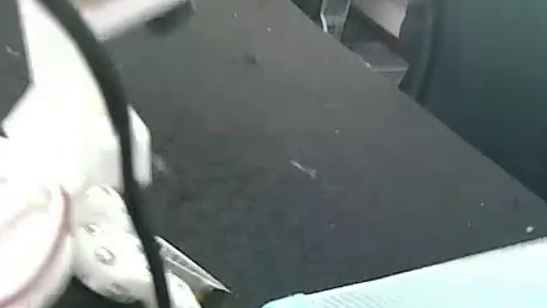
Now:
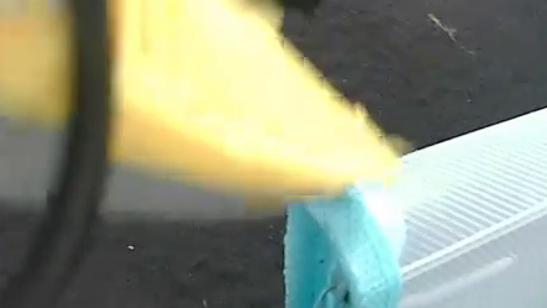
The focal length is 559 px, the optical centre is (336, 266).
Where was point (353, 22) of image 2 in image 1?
[228, 173]
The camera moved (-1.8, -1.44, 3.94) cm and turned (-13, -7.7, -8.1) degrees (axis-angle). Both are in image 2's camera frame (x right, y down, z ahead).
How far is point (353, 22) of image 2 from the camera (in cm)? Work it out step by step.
Match in image 1: (228, 173)
Lens distortion: small
With the camera's turn undone = (228, 173) rotated by (13, 7.7, 8.1) degrees = (324, 28)
Shift in x = 324 - 353 = -29 px
Pixels from centre = 324 - 336 = -12 px
Depth = (focal length · move right - pixels from centre · move ahead) / shift = (559 · (-1.8) - (-12) · 3.94) / (-29) = (-1006.2 - (-47.28)) / (-29) = -958.92 / (-29) = 33.1 cm
